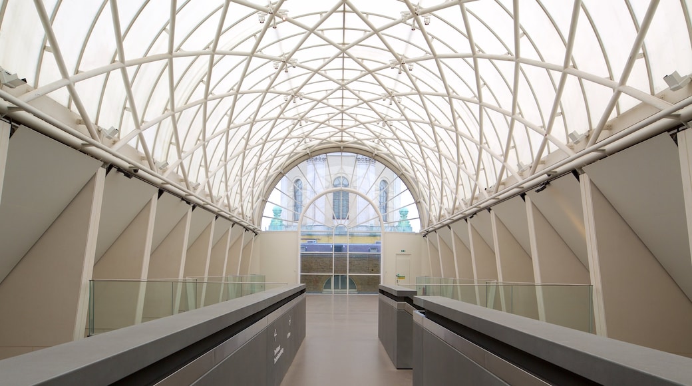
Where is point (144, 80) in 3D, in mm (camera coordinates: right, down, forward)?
(-11311, -6317, 26578)

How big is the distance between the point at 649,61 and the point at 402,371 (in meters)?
14.7

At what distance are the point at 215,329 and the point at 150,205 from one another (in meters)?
23.8

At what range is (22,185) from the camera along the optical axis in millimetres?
17062

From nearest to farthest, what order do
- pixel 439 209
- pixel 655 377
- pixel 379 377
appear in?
1. pixel 655 377
2. pixel 379 377
3. pixel 439 209

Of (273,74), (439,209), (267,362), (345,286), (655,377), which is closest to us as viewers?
(655,377)

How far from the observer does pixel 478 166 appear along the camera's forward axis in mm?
34062

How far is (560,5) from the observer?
21.0 meters

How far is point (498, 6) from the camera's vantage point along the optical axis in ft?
82.7

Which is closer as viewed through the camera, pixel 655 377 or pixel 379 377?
pixel 655 377

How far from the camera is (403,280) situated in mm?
62750

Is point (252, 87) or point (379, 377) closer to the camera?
point (379, 377)

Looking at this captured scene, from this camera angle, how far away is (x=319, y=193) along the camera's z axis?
2591 inches

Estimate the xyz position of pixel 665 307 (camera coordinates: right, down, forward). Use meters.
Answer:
(12.66, 4.55, 18.80)

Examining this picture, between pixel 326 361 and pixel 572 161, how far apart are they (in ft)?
44.6

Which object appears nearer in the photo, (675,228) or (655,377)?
(655,377)

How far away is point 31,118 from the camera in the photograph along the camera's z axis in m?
15.6

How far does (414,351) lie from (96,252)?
20.8 metres

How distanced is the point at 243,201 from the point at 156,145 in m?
21.3

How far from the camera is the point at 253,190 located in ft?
190

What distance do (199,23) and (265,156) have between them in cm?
3103

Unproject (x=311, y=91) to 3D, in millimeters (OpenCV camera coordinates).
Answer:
(-3329, -9856, 46094)

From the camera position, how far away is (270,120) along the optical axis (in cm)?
4312
